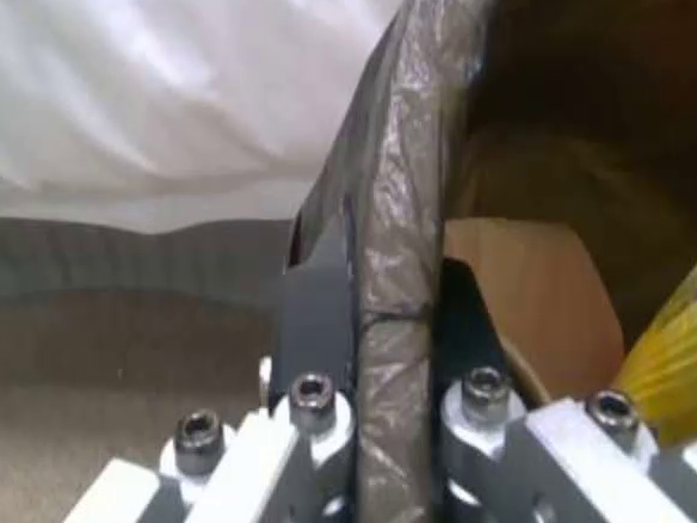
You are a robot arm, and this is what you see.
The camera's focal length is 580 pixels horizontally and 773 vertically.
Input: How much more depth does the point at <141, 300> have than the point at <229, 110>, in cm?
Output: Approximately 32.2 cm.
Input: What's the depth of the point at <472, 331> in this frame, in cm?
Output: Approximately 11.5 cm.
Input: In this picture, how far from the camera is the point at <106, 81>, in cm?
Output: Approximately 39.0 cm.
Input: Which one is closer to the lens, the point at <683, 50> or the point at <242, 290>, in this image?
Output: The point at <683, 50>.
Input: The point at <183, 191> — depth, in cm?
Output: Approximately 45.5 cm.
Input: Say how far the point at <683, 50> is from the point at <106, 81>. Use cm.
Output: Approximately 34.1 cm.
